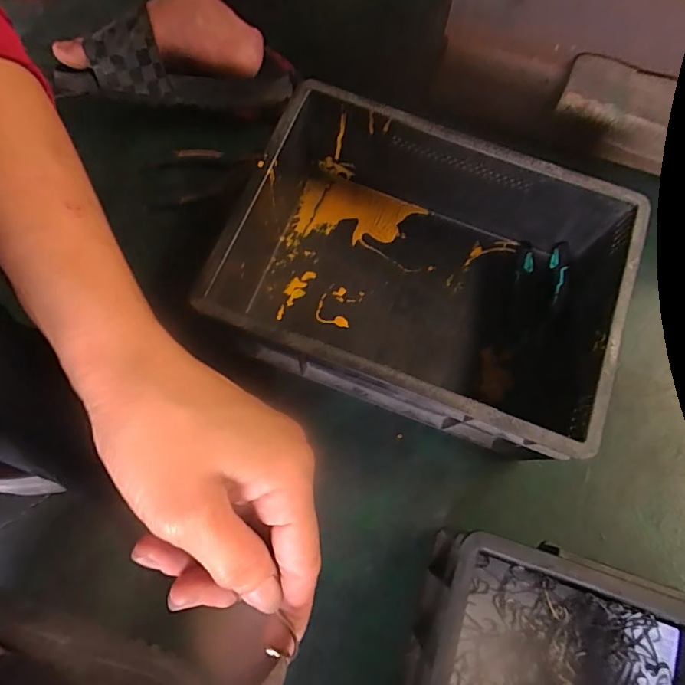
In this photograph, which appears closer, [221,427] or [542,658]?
[221,427]

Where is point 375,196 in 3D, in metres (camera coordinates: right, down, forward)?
(0.038, -0.166, 0.540)

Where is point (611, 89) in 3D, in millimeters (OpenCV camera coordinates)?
(314, -295, 552)

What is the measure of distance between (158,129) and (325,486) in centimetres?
44.7

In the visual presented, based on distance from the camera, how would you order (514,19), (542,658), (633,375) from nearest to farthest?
(542,658), (633,375), (514,19)

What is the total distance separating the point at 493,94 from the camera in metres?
0.65

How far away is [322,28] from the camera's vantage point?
0.67m

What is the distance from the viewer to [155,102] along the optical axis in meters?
0.54

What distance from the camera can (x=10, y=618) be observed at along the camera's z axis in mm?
372

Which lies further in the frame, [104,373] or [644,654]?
[644,654]

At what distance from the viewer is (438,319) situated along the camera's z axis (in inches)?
20.18

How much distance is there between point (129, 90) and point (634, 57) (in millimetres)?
583

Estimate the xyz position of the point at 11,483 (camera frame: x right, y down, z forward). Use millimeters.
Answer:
(-278, 118, 398)

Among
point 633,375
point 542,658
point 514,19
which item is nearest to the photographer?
point 542,658

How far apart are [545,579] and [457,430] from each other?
0.15m

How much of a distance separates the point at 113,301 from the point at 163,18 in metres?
0.49

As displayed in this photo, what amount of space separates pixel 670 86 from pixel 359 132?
15.03 inches

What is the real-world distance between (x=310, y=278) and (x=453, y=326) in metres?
0.16

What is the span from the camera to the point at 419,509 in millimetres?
459

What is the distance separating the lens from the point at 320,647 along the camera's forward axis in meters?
0.43

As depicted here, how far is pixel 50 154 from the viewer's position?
18.4cm

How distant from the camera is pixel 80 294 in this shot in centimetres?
16.4

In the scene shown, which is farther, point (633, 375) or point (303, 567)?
point (633, 375)
